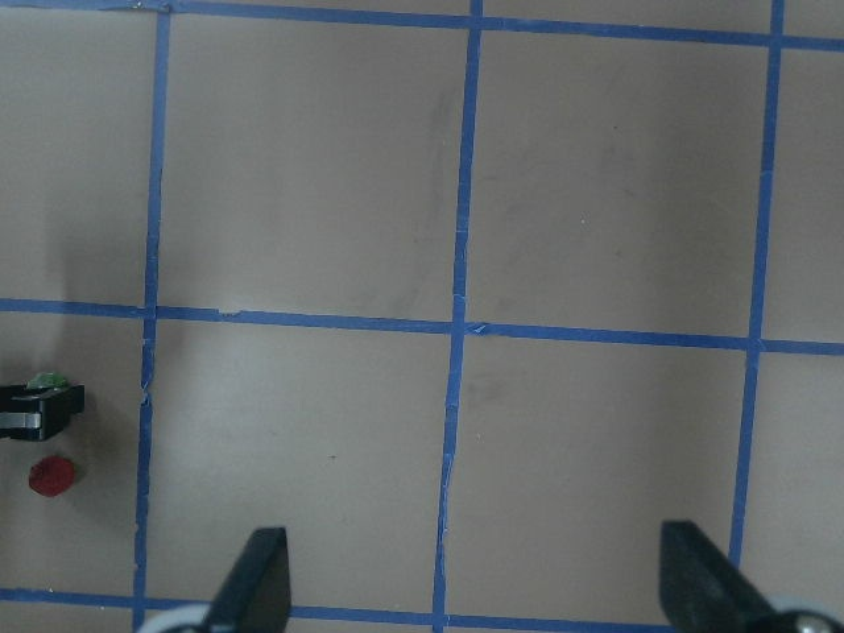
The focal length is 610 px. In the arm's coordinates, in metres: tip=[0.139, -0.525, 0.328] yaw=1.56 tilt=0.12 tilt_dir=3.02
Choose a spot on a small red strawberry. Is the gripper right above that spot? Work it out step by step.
Small red strawberry: pixel (50, 475)
Where the gripper would land: (439, 397)
Gap right in the image ≈ -0.302 m
Gap up in the image ≈ -0.050 m
Image right, in the arm's axes = (cos(yaw), sin(yaw)) = (cos(1.56), sin(1.56)) = (0.011, 1.000)
Image up, in the arm's axes = (-sin(yaw), cos(yaw)) = (-1.000, 0.011)
Move = gap right · image right + gap up · image up = -0.302 · (0.011, 1.000) + (-0.050) · (-1.000, 0.011) = (0.047, -0.303) m
New position = tip + move = (0.139, -0.525) + (0.047, -0.303) = (0.186, -0.828) m
Distance to move = √(0.047² + (-0.303)²) = 0.307 m
Lined up (within 0.02 m)? 0.307 ≥ 0.02, so no
